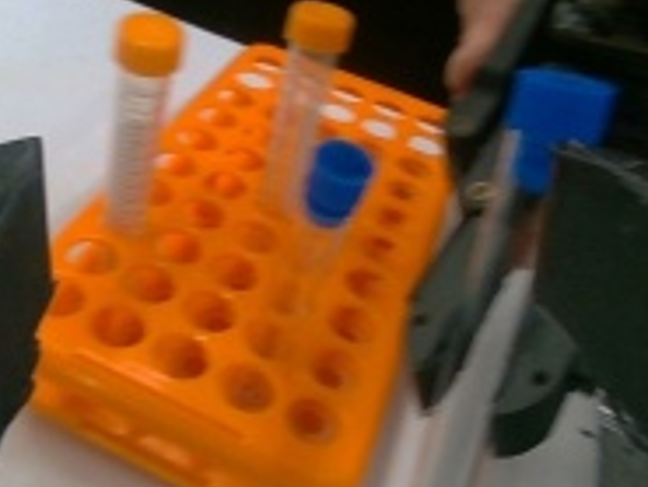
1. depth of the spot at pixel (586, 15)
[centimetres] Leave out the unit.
19.3
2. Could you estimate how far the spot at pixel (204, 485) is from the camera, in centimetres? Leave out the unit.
24.2
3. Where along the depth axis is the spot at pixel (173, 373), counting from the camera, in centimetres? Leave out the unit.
24.3
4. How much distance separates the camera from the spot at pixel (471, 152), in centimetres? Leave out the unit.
19.1
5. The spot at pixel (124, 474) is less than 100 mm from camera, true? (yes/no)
No
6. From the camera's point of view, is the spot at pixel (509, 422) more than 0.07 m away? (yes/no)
Yes
